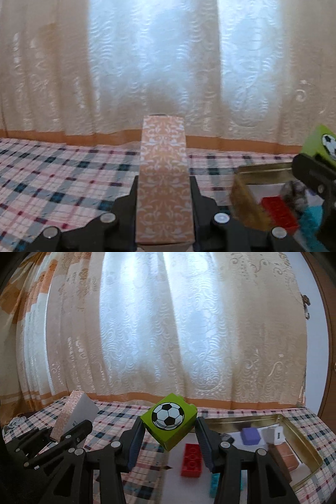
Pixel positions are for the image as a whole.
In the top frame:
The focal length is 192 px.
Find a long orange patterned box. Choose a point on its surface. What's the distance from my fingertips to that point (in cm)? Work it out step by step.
Where the fingertips would meet: pixel (163, 183), depth ≈ 13.1 cm
Long orange patterned box: pixel (163, 186), depth ≈ 8.9 cm
Forward = object depth − fingertip depth = 8.9 − 13.1 = -4.2 cm
Right of the fingertips ≈ 0.0 cm
Down from the fingertips ≈ -1.0 cm
Distance = √(forward² + right² + down²) = √((-4.2)² + 0.0² + (-1.0)²) = 4.3 cm
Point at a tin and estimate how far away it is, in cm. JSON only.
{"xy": [247, 198], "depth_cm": 21.0}
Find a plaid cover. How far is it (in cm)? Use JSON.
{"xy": [12, 195], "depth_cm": 23.3}
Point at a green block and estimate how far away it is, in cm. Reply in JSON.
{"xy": [326, 146], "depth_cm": 10.2}
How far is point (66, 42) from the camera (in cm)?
32.8
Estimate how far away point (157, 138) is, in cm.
10.8
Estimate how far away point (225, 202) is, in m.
0.269
